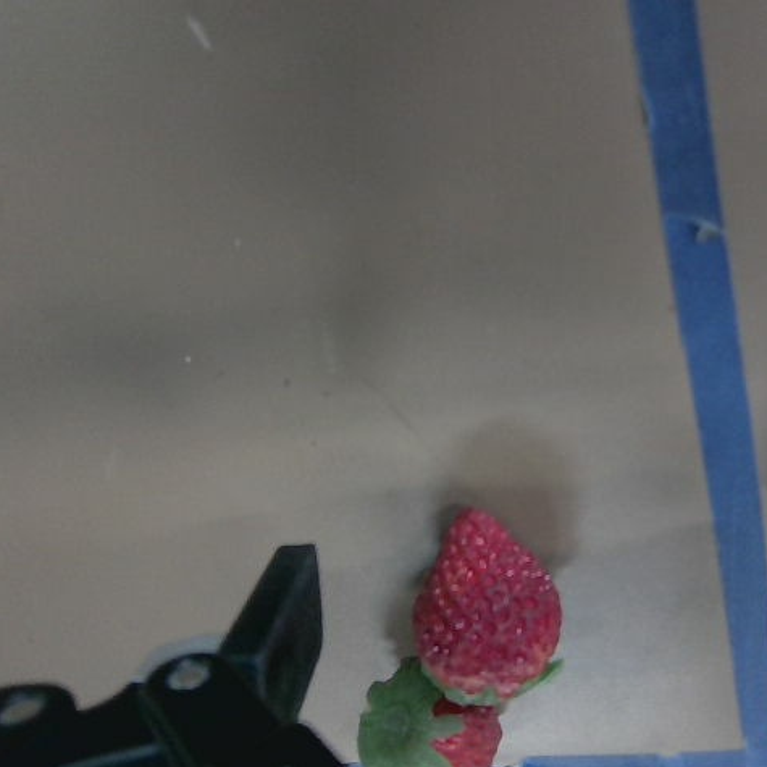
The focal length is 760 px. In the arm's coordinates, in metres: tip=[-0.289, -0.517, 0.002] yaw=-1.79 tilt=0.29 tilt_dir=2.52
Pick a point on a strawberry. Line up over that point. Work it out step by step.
Strawberry: pixel (486, 609)
Where the gripper would land: (541, 568)
Offset right in the image ≈ -0.010 m
Offset up in the image ≈ 0.001 m
Image right, in the arm's axes = (cos(yaw), sin(yaw)) = (cos(-1.79), sin(-1.79)) = (-0.217, -0.976)
Image up, in the arm's axes = (-sin(yaw), cos(yaw)) = (0.976, -0.217)
Move = offset right × image right + offset up × image up = -0.010 × (-0.217, -0.976) + 0.001 × (0.976, -0.217) = (0.003, 0.010) m
New position = tip + move = (-0.289, -0.517) + (0.003, 0.010) = (-0.286, -0.507) m
Distance to move = √(0.003² + 0.010²) = 0.010 m
Lined up before the move (within 0.02 m)? 0.010 < 0.02, so yes
